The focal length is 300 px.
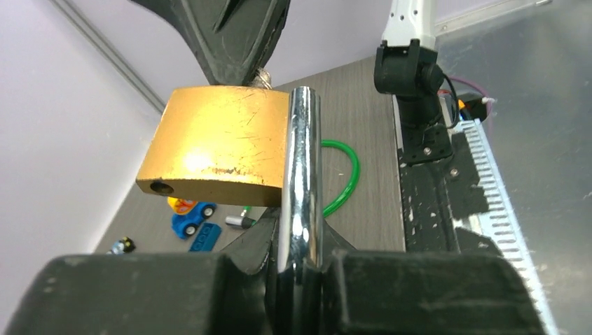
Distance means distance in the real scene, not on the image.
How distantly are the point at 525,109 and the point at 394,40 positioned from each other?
227 mm

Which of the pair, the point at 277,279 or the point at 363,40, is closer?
the point at 277,279

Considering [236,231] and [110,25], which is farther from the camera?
[110,25]

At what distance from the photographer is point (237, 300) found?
50 mm

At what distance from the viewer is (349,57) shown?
0.766 metres

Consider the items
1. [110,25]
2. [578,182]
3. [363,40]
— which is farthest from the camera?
[110,25]

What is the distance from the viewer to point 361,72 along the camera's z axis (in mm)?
700

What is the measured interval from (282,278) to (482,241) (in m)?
0.366

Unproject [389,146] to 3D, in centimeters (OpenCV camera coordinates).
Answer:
(16.1, -3.6, 52.1)

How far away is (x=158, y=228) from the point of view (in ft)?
2.149

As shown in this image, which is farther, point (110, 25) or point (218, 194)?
point (110, 25)

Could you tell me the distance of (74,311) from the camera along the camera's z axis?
3.1cm

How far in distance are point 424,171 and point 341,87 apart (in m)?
0.319

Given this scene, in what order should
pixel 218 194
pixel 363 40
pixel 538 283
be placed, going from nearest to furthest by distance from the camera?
pixel 218 194, pixel 538 283, pixel 363 40

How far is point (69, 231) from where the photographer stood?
69.3cm

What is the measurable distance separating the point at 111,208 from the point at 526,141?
2.928 ft

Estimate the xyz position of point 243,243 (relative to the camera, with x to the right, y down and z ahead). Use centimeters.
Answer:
(-1.5, 2.2, 8.9)

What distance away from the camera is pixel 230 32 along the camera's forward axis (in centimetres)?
14.6

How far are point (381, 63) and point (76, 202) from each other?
74.6cm

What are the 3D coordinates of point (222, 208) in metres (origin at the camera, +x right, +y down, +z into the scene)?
(-0.146, 0.082, 0.603)

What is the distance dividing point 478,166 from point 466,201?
0.062m

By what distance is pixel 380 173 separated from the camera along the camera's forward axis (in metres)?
0.492

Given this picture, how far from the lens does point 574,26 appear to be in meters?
0.507
